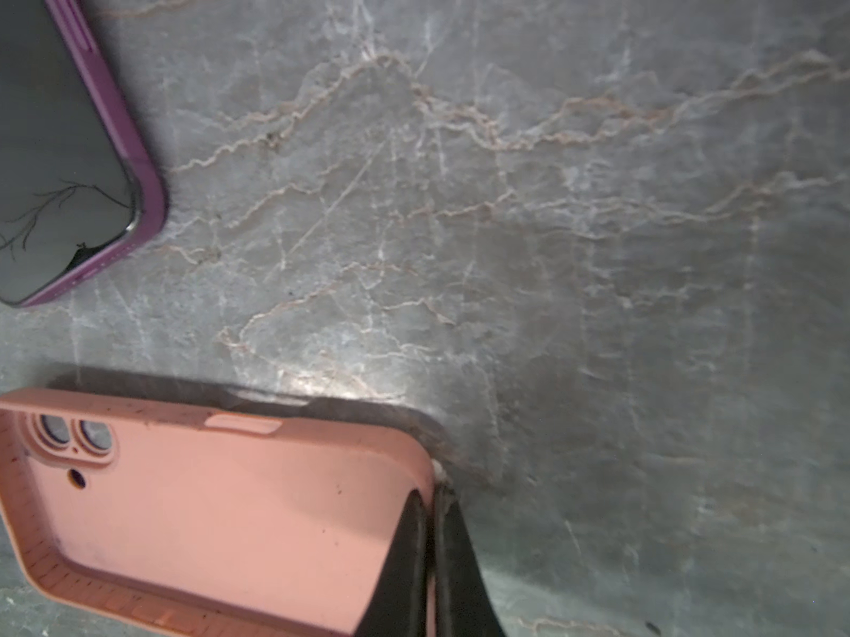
**Moving sideways at a steady speed, the salmon-pink phone case located at [218, 527] would exit the picture quickest by heading which way, left or right?**
Left

**If the gripper closed right now aiming at the purple-edged phone located at [23, 136], on which side of the purple-edged phone located at [23, 136], from the camera's view, would the gripper close, right or left?**
Right

**When the salmon-pink phone case located at [218, 527] is dragged toward the photo's centre, which side of it leads, left or right?**
Right

